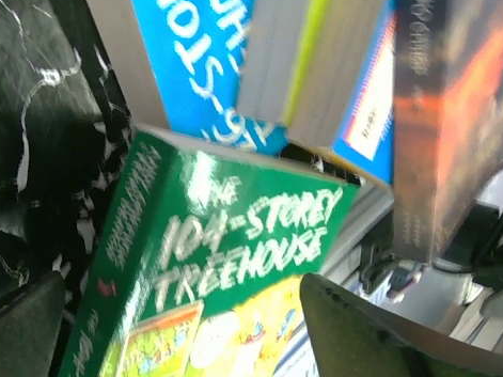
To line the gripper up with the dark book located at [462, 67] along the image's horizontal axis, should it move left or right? Right
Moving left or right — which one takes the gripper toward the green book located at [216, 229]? Right
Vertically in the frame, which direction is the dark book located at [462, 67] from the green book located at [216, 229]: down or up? Up
